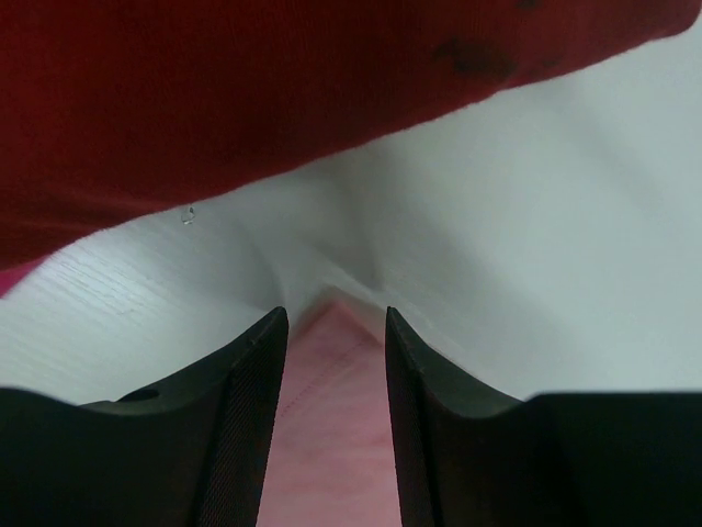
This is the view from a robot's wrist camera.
Given the spot at 192,389 and the pink t-shirt @ 330,440, return the one closer to the camera.
The spot at 192,389.

Now find how far the red cloth @ 221,99 is from the pink t-shirt @ 330,440. Use cm.
Best guess: 14.7 centimeters.

Q: distance between the spot at 301,83 and the spot at 192,389 in cm?
I get 5.9 centimeters.

Between the spot at 238,165 and the spot at 344,463, how far is it in cm?
Around 14.8 centimeters.

The red cloth @ 221,99: more than 11 centimeters from the lens or not? True or false?
false

How far off is the spot at 369,474 from whoever took this picture in cm?
It's 19.1 centimeters away.

how far past the spot at 301,83 is the spot at 635,231, depth-wise
Use cm.
I'd say 9.7 centimeters.

